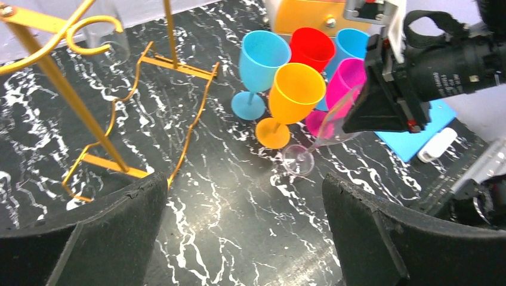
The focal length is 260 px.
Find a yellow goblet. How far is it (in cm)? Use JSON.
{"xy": [298, 90], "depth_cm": 46.2}
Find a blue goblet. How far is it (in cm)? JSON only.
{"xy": [266, 53], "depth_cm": 47.1}
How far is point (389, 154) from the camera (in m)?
0.58
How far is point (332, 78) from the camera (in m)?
0.46
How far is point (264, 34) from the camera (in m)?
0.45
